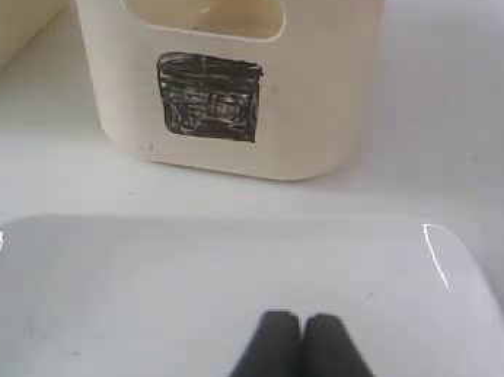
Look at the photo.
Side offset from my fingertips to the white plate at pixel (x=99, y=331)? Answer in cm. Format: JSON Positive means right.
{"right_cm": -8.9}
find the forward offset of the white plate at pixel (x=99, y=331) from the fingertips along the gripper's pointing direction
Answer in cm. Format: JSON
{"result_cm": 18.3}
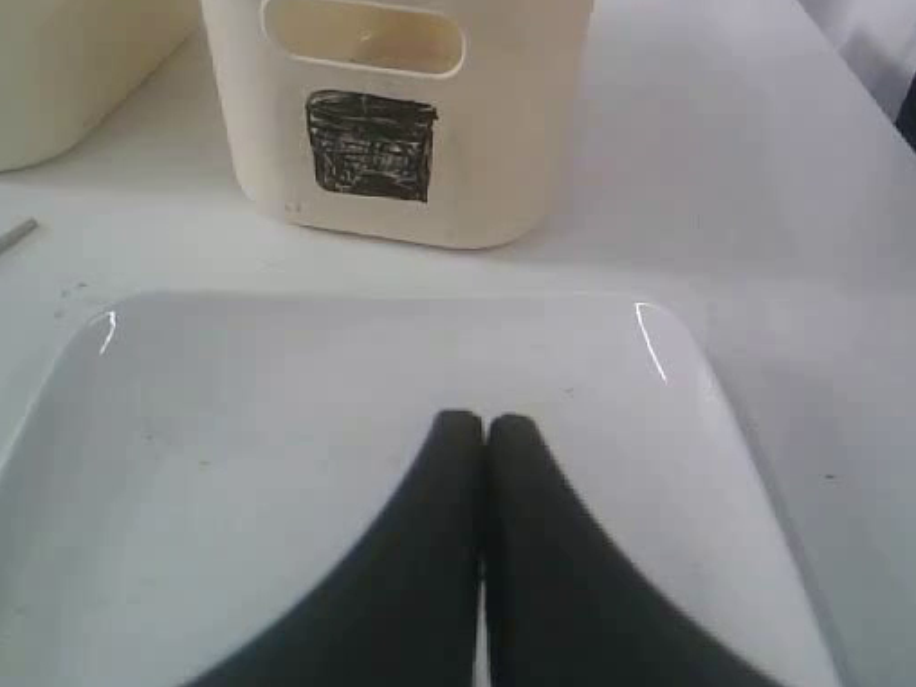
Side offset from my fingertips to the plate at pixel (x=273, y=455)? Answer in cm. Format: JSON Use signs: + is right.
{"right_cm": -7.4}
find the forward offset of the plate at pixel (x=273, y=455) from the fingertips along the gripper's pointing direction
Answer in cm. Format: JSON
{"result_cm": 17.5}
